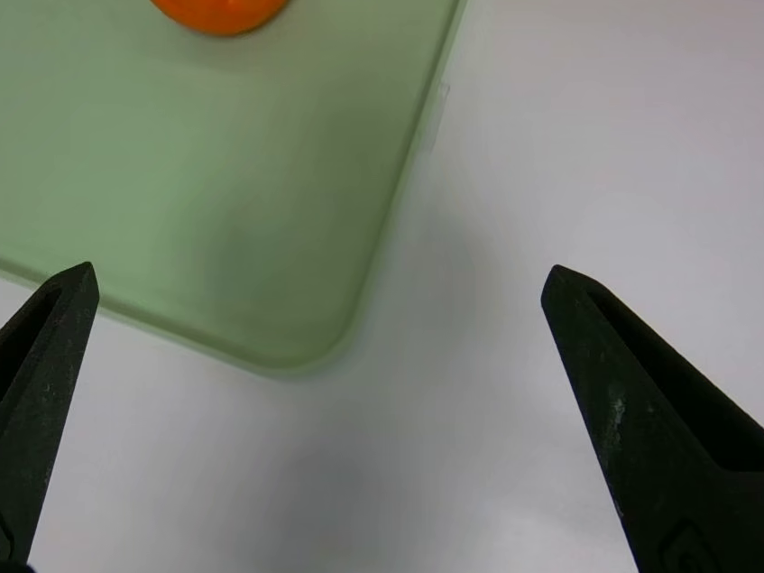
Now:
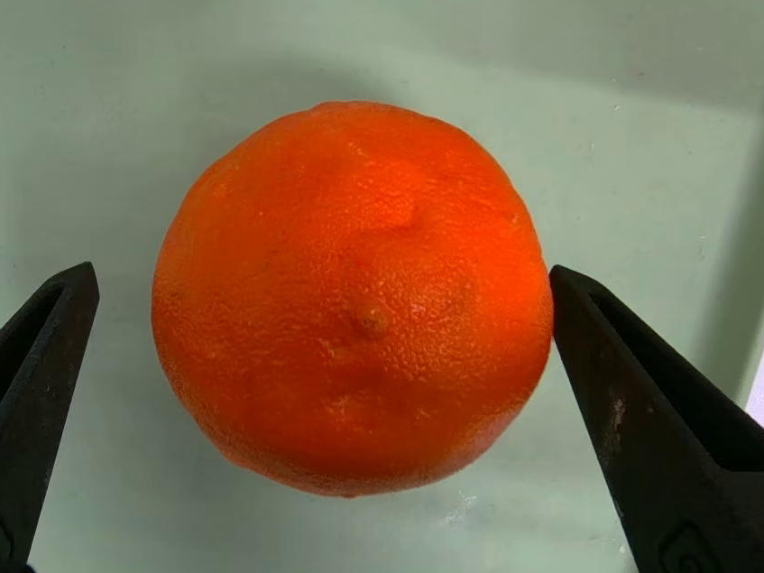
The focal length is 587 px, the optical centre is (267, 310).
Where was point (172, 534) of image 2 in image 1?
[131, 136]
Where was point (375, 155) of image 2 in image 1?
out of view
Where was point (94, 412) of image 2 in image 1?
[105, 65]
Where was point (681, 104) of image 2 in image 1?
out of view
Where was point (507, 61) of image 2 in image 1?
out of view
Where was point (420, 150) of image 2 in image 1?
out of view
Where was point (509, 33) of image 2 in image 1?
out of view
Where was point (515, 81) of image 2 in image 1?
out of view
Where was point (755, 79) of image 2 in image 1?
out of view
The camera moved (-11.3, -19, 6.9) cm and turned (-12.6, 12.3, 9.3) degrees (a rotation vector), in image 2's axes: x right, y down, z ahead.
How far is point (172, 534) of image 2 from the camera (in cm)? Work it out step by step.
Same point in image 1: (131, 136)
Lens distortion: small
Corrected for the turn = (131, 136) rotated by (12.6, -12.3, -9.3) degrees = (-77, 1)
Shift in y = 1 - 534 = -533 px
Pixels from centre = 1 - 310 = -309 px
Depth = (focal length × move down - pixels from centre × move ahead) / shift = (587 × (-19) - (-309) × 6.9) / (-533) = (-11153 - (-2132.1)) / (-533) = -9020.9 / (-533) = 16.9 cm
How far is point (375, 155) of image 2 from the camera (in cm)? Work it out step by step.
Same point in image 1: out of view, so can't triangulate
Depth ≈ 8.2 cm
